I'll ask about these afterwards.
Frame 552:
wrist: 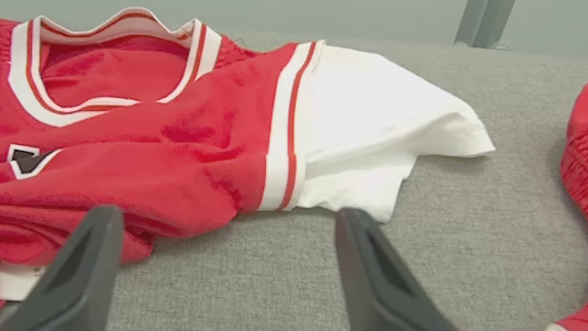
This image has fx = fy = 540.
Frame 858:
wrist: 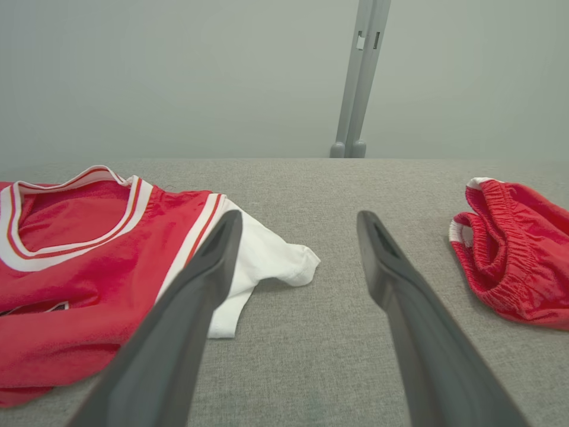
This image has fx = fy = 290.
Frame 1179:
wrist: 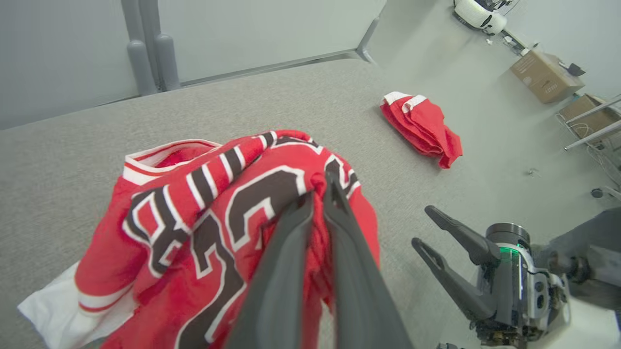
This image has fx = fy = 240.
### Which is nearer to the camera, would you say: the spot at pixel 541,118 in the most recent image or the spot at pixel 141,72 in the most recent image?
spot at pixel 141,72 in the most recent image

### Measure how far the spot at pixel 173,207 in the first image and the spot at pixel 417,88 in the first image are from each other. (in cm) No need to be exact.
15

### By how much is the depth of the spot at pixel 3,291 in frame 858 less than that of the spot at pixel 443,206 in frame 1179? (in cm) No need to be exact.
21

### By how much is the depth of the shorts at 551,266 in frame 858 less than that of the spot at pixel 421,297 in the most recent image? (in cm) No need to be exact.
10

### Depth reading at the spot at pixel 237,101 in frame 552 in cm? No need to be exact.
27

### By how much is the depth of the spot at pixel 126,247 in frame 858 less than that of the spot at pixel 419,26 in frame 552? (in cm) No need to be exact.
56

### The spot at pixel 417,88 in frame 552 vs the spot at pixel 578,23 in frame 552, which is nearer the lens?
spot at pixel 417,88 in frame 552

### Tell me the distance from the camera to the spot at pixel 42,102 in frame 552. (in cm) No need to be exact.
27

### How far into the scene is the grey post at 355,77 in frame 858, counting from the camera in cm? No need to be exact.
61

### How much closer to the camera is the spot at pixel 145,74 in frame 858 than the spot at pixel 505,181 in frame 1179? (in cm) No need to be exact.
74

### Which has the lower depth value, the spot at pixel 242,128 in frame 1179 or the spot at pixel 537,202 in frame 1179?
spot at pixel 242,128 in frame 1179

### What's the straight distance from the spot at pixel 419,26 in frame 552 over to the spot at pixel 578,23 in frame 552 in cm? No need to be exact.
22

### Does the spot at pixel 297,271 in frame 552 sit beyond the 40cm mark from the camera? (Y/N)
N

